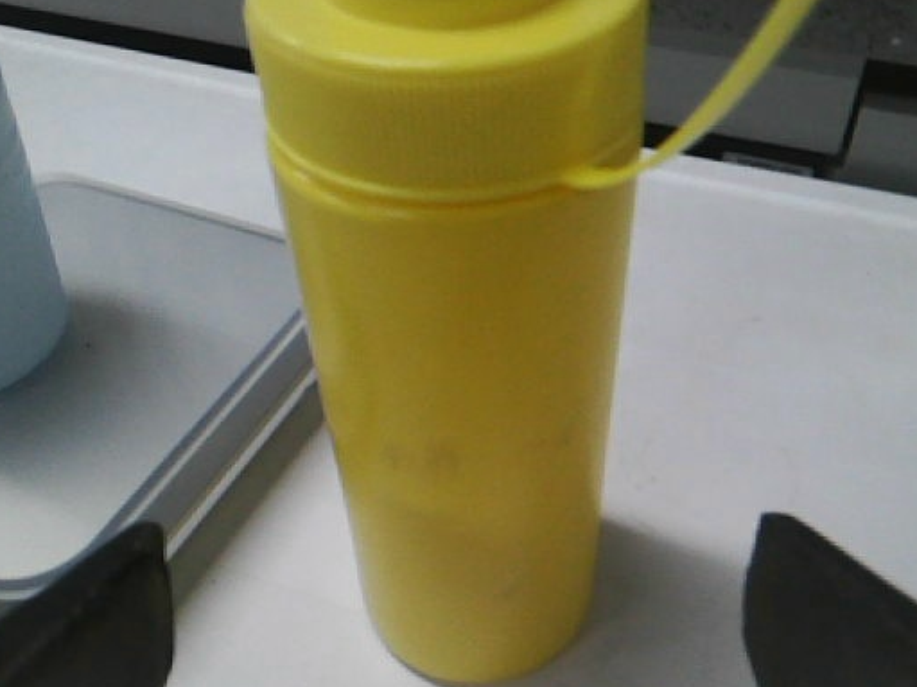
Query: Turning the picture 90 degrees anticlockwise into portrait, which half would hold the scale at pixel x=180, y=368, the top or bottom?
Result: Bottom.
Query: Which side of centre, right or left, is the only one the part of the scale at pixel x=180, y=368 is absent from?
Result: Right.
